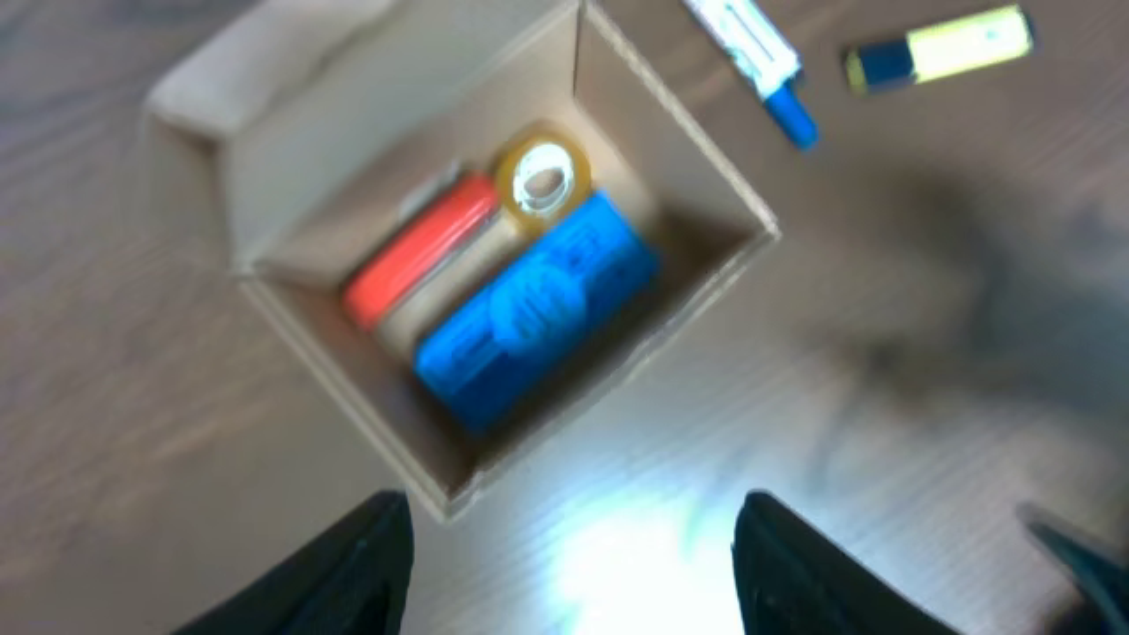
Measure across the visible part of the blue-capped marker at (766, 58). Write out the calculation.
Physical size ≈ 3.1 cm
Opposite edges: (745, 75), (787, 43)
Size in pixels = sqrt((787 - 745)^2 + (75 - 43)^2) = 53 px
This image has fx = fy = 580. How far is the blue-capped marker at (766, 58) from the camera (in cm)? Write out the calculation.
Distance = focal length * physical size / size in pixels = 580 * 3.1 / 53 = 33.9 cm
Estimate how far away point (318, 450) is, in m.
0.334
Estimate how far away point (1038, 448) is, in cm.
35.1
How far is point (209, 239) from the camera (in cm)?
33.7
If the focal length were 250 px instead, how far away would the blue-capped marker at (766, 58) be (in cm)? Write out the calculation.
Distance = focal length * physical size / size in pixels = 250 * 3.1 / 53 = 14.6 cm
